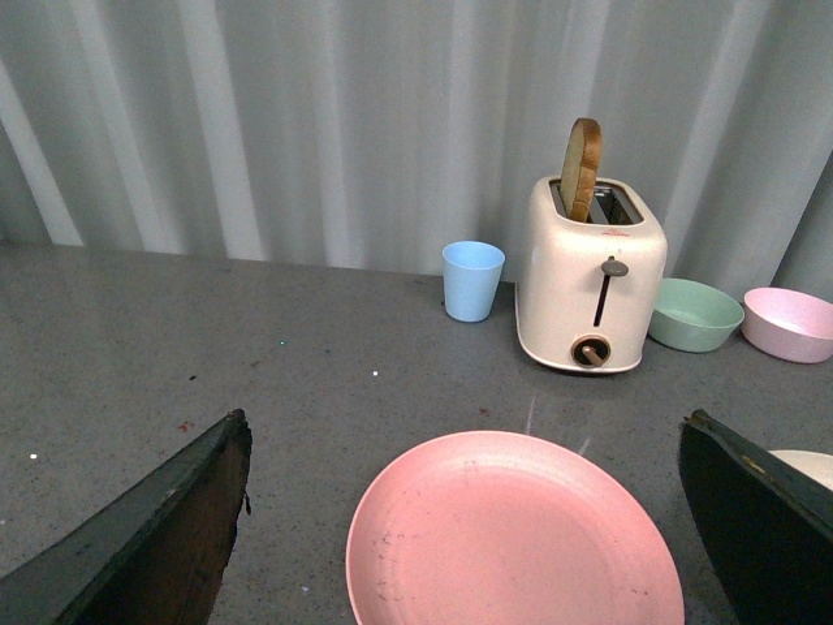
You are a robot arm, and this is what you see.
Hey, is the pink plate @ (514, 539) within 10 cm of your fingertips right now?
No
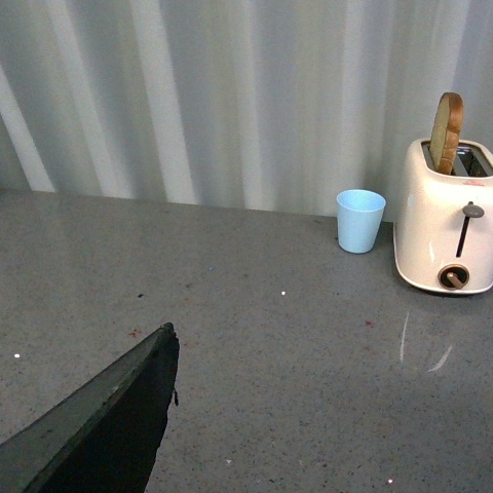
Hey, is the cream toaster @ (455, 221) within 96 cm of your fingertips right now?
Yes
